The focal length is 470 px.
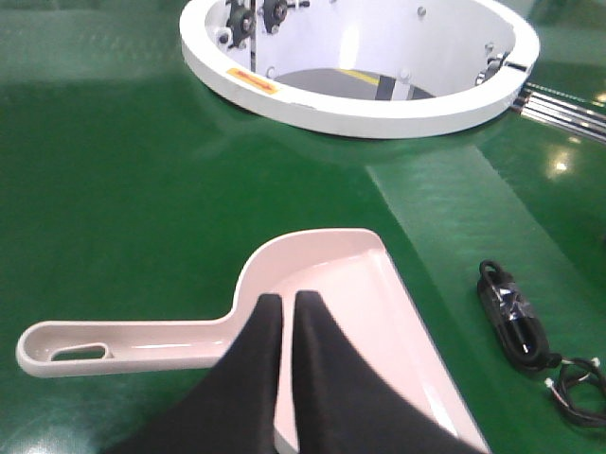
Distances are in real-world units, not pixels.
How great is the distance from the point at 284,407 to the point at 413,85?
930 millimetres

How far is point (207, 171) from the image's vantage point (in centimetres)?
53.2

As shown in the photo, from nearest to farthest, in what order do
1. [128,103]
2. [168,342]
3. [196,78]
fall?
[168,342] → [128,103] → [196,78]

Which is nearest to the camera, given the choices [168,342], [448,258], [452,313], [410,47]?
[168,342]

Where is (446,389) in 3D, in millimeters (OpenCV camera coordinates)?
(119, 140, 357)

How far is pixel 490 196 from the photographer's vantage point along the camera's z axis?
21.16 inches

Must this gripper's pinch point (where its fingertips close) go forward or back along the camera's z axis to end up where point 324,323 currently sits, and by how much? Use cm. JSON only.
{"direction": "back", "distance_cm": 2.2}

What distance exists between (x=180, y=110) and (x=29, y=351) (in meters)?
0.41

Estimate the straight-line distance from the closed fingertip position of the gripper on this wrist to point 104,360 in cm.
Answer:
18.9

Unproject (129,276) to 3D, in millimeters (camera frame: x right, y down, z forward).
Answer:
(-142, 63, 416)

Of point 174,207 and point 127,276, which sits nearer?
point 127,276

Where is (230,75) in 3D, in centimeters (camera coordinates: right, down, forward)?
(-7.9, -17.4, 62.4)

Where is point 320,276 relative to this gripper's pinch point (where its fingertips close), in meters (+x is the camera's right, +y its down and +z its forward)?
(0.027, 0.035, 0.305)

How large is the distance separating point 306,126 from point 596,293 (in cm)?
36.1

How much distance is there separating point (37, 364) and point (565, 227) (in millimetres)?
507

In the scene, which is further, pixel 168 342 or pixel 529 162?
pixel 529 162

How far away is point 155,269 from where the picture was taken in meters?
0.42

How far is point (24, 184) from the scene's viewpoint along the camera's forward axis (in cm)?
49.4

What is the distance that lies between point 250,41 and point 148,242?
63.2 centimetres

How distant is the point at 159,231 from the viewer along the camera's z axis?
0.46 meters

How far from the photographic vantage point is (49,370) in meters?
0.26

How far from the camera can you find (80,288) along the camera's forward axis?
404mm

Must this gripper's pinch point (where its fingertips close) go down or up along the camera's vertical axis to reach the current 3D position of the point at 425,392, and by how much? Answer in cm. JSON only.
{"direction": "down", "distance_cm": 11.1}

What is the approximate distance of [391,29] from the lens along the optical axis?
1.06 metres

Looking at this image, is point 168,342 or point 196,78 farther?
point 196,78

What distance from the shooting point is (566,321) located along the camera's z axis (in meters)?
0.42

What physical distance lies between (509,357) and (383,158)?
27.3 cm
